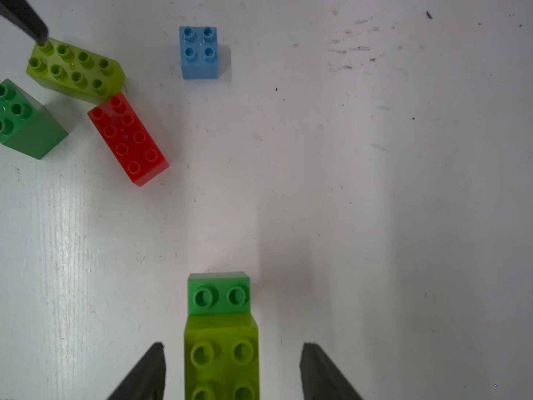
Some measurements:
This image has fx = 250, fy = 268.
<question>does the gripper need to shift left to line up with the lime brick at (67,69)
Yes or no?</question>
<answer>yes</answer>
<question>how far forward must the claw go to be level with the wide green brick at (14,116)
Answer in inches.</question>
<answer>Roughly 5 inches ahead of the tips.</answer>
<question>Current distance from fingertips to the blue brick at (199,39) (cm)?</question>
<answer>Estimated at 22 centimetres.</answer>
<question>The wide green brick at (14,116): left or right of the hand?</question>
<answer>Going by the photo, left.</answer>
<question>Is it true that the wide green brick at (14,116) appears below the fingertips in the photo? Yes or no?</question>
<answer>No.</answer>
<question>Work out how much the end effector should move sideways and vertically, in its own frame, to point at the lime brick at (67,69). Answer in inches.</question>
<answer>To line the gripper up with the lime brick at (67,69) in its own frame, it should move 5 inches to the left and 4 inches up.</answer>
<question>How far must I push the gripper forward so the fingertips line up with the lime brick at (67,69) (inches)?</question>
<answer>It's 6 inches.</answer>
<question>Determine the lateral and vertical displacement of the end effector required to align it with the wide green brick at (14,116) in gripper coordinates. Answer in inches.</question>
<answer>It's 6 inches to the left and 3 inches up.</answer>
